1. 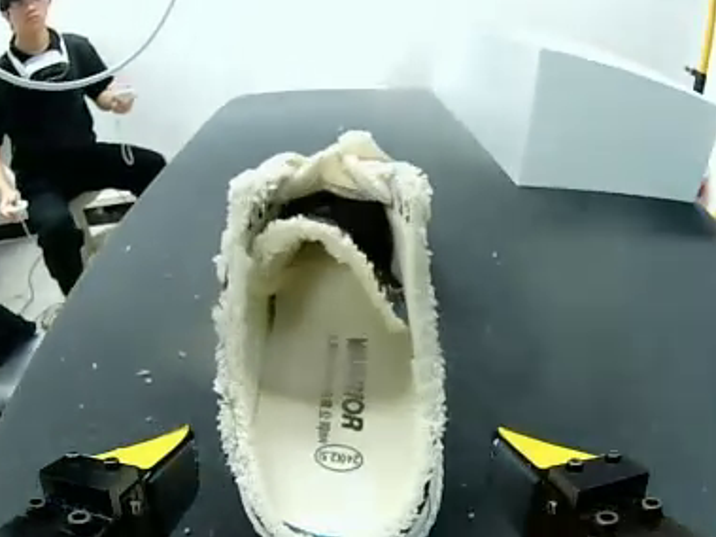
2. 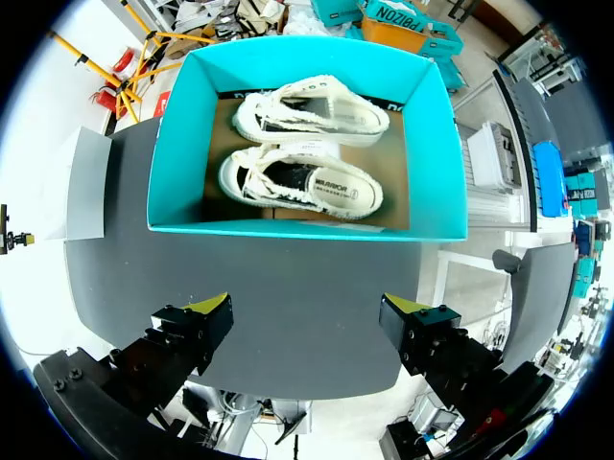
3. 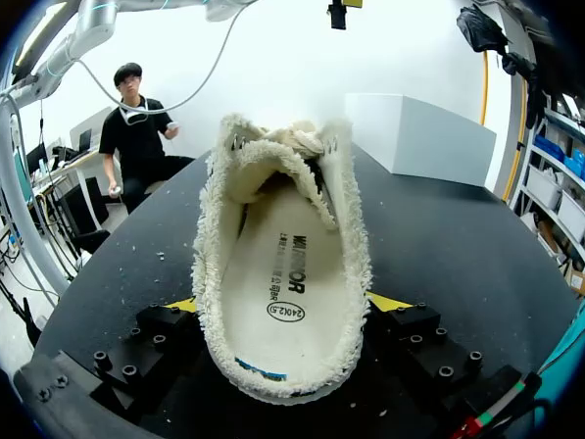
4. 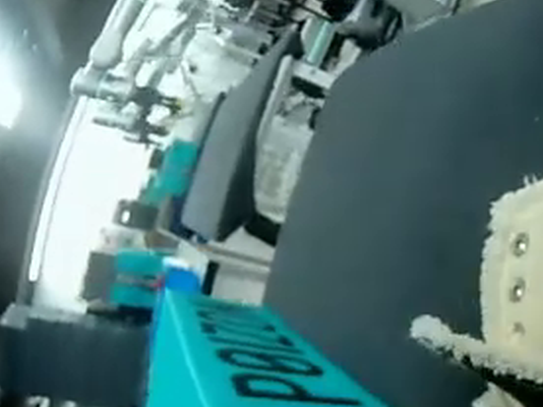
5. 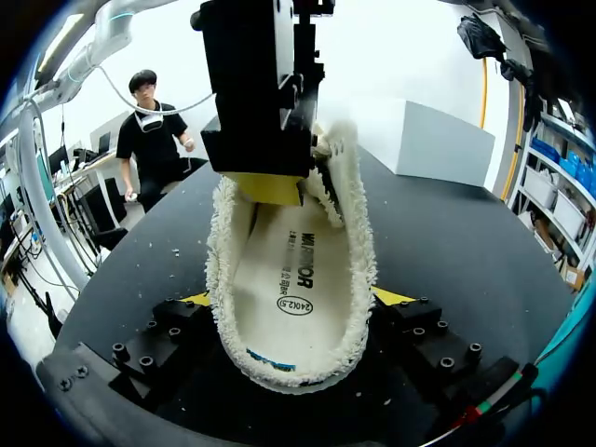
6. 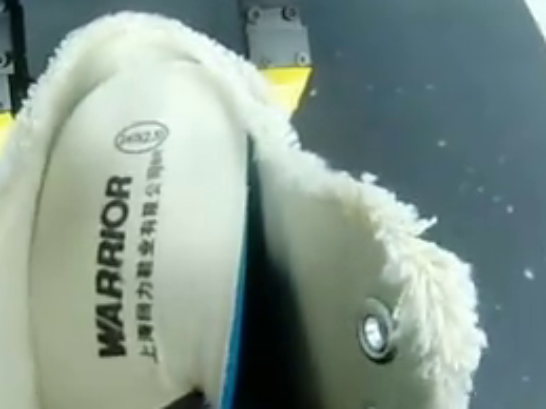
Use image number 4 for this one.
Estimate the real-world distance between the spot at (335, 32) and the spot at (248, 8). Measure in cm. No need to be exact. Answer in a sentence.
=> It comes to 112 centimeters.
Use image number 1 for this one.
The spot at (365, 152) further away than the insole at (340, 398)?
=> yes
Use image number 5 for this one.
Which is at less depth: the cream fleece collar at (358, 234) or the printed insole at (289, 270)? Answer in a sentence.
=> Pretty sure it's the cream fleece collar.
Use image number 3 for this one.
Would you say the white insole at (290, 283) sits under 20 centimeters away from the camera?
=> yes
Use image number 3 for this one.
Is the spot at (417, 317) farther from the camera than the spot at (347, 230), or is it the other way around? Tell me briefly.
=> the spot at (347, 230)
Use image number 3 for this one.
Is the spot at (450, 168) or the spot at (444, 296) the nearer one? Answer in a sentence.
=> The spot at (444, 296) sits closer.
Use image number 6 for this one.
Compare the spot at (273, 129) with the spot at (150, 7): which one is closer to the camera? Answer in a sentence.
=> The spot at (273, 129) is in front.
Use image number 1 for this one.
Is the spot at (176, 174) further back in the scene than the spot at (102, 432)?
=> yes
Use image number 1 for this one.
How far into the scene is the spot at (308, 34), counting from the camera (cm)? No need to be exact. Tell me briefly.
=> Roughly 138 centimeters from the viewpoint.
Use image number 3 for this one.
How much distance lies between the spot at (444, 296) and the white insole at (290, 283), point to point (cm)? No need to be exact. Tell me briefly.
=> Roughly 12 centimeters in a straight line.
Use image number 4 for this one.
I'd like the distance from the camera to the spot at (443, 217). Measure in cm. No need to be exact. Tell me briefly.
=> Maybe 31 centimeters.
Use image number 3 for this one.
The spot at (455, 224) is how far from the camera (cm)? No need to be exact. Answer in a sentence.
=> Its depth is about 20 centimeters.
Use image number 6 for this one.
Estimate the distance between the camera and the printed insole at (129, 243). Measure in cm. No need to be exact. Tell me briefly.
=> Looks like 12 centimeters.
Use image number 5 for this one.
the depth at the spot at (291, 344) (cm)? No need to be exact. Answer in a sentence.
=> The depth is 7 centimeters.
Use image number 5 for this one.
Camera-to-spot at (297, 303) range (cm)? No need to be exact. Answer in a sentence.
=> The spot at (297, 303) sits about 9 centimeters away.
